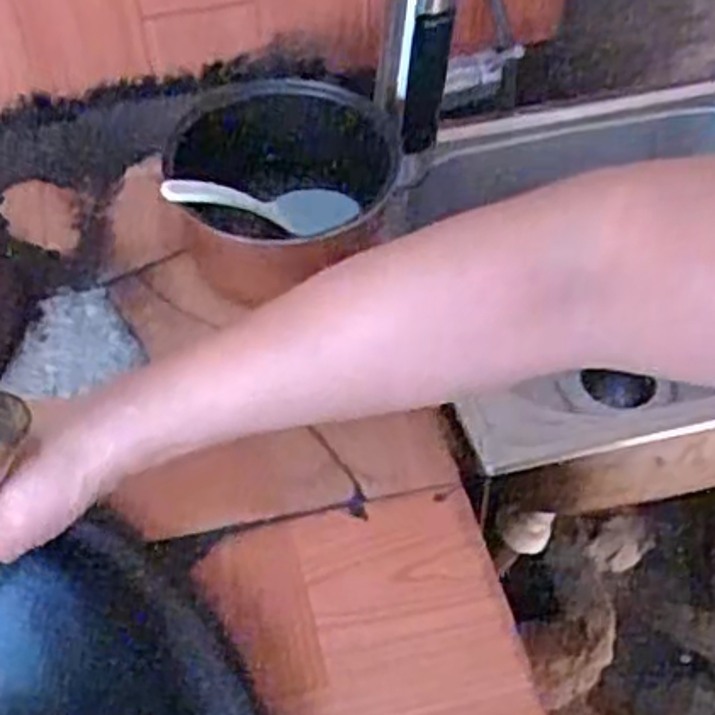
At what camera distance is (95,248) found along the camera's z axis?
32.20 inches

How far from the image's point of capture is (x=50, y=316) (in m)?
0.765

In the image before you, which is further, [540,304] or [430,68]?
[430,68]

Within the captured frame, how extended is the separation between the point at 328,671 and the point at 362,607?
0.163 ft

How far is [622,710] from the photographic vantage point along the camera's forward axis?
1.310m

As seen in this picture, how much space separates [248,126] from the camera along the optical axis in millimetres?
801

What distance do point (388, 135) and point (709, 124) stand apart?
32.6cm

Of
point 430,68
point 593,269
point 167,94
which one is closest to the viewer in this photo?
point 593,269

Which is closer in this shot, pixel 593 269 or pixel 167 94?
pixel 593 269

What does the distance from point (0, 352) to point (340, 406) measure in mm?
408

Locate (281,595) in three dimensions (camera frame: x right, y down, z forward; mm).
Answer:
(-49, 153, 626)

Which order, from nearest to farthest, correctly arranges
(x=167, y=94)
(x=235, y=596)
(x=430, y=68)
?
1. (x=235, y=596)
2. (x=430, y=68)
3. (x=167, y=94)

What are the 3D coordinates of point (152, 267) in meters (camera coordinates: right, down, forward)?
(-0.163, -0.070, 0.784)

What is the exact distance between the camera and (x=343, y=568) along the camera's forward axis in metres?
0.644

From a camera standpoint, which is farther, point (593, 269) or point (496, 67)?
point (496, 67)

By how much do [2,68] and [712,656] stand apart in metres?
1.125

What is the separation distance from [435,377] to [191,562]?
29.4 cm

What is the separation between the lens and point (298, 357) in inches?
15.90

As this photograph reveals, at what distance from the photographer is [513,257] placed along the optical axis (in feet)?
1.261

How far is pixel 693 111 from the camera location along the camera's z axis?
37.17 inches

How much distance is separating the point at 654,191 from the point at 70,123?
673 millimetres

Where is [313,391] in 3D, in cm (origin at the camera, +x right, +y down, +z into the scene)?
(-1.9, 1.5, 41.1)

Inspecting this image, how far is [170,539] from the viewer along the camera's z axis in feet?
2.127
